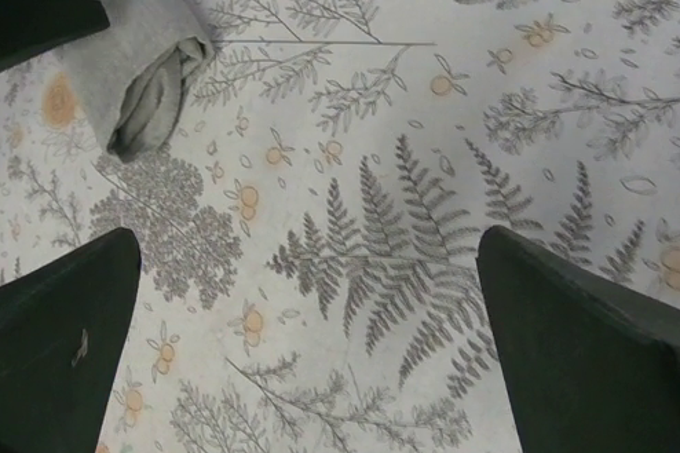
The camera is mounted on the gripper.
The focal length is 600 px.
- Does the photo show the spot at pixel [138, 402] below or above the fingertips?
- Below
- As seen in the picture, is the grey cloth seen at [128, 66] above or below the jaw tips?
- Above
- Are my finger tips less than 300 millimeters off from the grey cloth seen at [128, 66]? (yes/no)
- Yes
